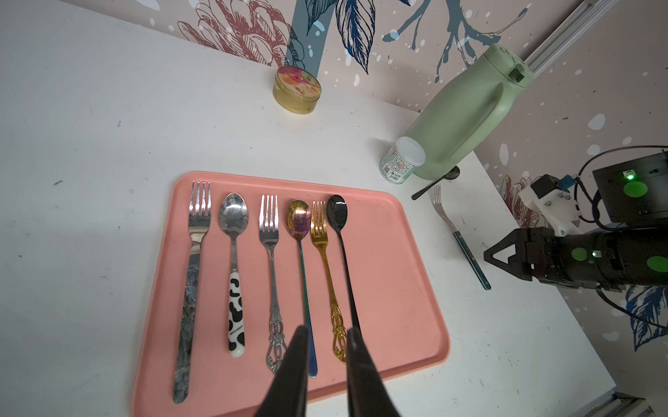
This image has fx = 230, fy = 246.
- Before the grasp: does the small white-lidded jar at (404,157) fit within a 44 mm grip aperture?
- No
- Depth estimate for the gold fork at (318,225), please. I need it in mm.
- Close to 367 mm.
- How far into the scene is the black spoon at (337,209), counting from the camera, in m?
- That's 0.375 m.
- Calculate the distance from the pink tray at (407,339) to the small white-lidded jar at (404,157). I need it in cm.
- Straight line: 29.4 cm.
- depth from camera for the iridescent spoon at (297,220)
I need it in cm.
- It's about 33.8 cm away.
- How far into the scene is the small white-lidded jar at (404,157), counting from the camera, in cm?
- Around 45.4 cm.
